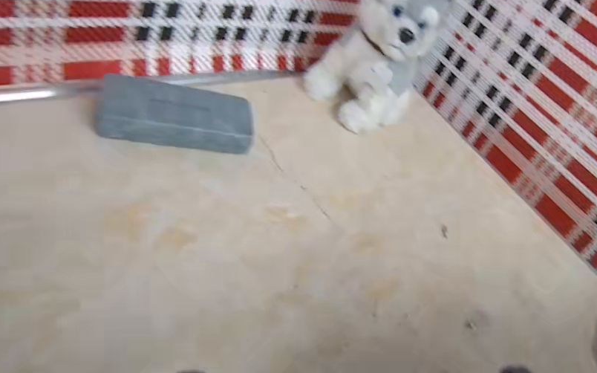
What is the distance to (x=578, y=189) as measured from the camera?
0.762 metres

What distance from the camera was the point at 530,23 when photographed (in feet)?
2.494

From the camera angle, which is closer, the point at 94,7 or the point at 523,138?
the point at 94,7

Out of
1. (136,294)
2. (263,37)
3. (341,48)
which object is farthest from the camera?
(263,37)

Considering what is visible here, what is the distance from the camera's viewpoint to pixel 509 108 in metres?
0.819

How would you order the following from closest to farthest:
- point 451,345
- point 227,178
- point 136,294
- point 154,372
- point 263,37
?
point 154,372, point 136,294, point 451,345, point 227,178, point 263,37

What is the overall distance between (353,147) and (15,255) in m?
0.400

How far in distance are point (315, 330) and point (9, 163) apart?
0.311 meters

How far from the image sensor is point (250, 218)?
537 mm

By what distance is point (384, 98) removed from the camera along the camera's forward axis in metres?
0.677

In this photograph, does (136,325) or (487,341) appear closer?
(136,325)

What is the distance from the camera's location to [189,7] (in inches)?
24.87

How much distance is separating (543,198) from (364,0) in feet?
1.462

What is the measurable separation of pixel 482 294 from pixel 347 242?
0.556 feet

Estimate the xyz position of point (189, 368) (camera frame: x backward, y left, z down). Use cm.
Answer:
(-41.9, 8.0, 12.7)

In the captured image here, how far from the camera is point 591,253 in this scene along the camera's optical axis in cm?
76.9

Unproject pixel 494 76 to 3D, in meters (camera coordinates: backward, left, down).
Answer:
(-0.829, -0.345, -0.180)

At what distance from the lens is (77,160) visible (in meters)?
0.508

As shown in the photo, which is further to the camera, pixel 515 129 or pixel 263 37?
pixel 515 129

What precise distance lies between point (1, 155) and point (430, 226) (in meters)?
0.463

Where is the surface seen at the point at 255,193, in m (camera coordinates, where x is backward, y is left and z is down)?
(-0.563, 0.043, 0.004)

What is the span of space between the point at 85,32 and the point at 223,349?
371 mm

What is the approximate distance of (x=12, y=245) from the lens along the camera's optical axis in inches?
17.11
